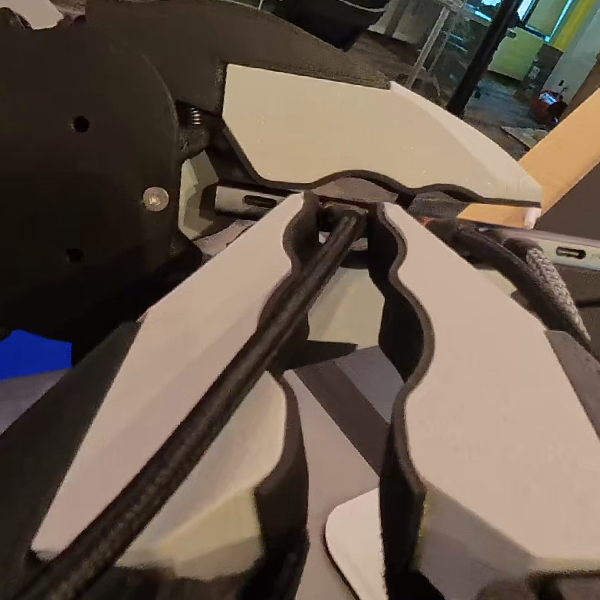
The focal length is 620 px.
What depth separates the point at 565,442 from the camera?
2.94 inches

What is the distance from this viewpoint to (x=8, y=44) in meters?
0.135

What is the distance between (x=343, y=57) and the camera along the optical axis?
0.148 m

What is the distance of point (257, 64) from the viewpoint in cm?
14.6

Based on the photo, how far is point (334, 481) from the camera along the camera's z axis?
434 mm
